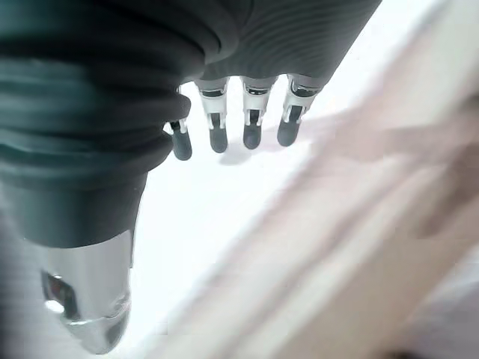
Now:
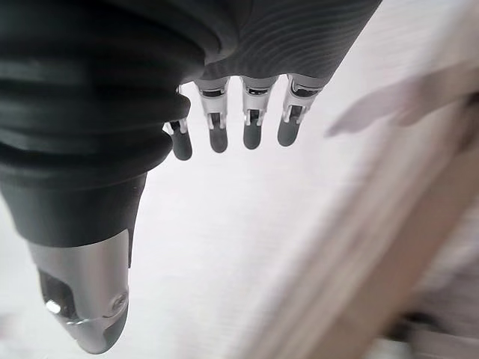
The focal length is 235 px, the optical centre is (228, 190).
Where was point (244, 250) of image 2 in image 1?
[249, 217]
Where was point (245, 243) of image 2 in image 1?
[253, 208]
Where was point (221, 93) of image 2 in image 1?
on the gripper
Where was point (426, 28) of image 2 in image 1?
out of view
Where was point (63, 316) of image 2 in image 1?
on the gripper
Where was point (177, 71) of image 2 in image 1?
on the gripper
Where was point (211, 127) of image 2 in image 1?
on the gripper
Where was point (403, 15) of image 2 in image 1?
out of view
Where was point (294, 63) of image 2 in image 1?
on the gripper
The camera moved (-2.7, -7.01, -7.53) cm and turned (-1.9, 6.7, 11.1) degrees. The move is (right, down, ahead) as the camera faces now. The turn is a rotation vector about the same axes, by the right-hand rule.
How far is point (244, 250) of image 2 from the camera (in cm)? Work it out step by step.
Match in image 1: (249, 217)
Lens distortion: small
With the camera's turn undone = (249, 217) rotated by (1.9, -6.7, -11.1) degrees = (226, 207)
Parallax in y = 207 - 250 = -43 px
Pixels from centre = 207 - 190 = 17 px
Depth = (focal length * move down - pixels from centre * move ahead) / parallax = (235 * (-7.01) - 17 * (-7.53)) / (-43) = (-1647.35 - (-128.01)) / (-43) = -1519.34 / (-43) = 35.3 cm
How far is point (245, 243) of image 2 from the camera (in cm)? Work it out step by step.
Match in image 1: (253, 208)
Lens distortion: small
With the camera's turn undone = (253, 208) rotated by (1.9, -6.7, -11.1) degrees = (228, 198)
Parallax in y = 198 - 243 = -45 px
Pixels from centre = 198 - 190 = 8 px
Depth = (focal length * move down - pixels from centre * move ahead) / parallax = (235 * (-7.01) - 8 * (-7.53)) / (-45) = (-1647.35 - (-60.24)) / (-45) = -1587.11 / (-45) = 35.3 cm
